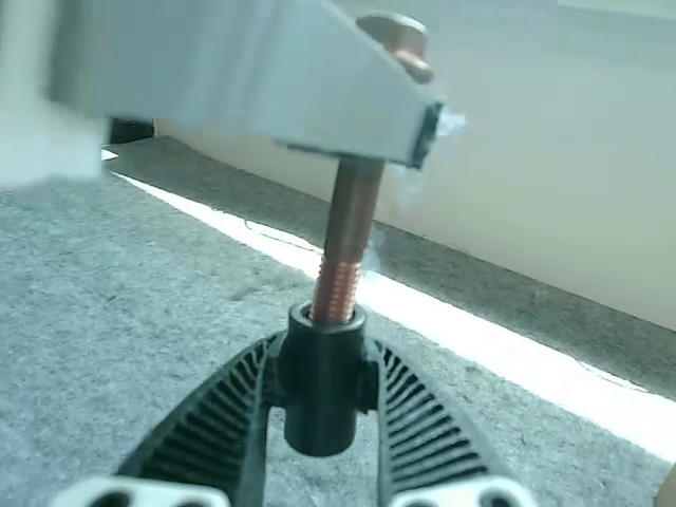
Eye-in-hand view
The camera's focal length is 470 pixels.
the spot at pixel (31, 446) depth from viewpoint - 0.250 m
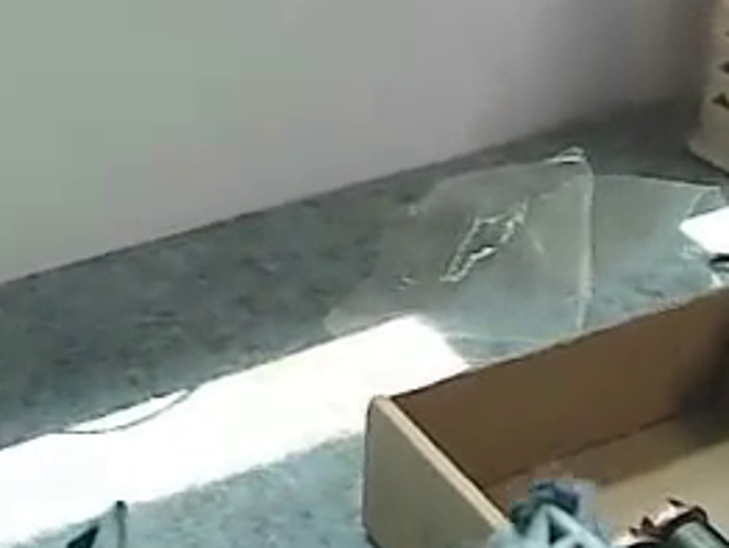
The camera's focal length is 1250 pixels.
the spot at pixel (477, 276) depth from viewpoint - 0.517 m
